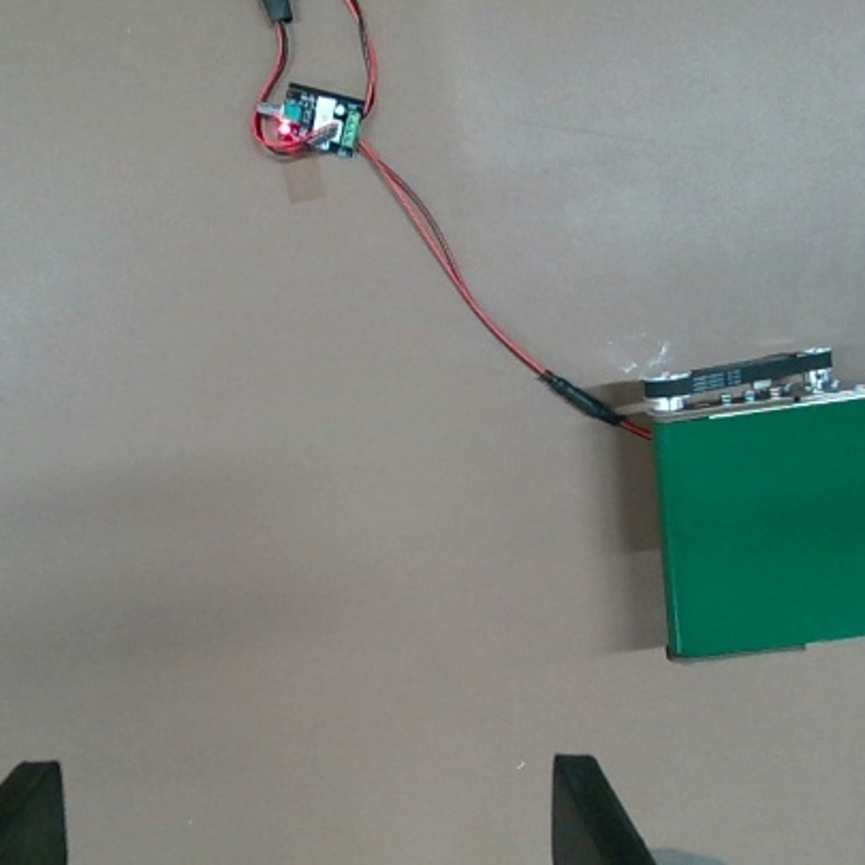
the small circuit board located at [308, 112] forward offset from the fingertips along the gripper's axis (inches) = 15
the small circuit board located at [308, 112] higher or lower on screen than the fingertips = higher
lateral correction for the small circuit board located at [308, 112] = left
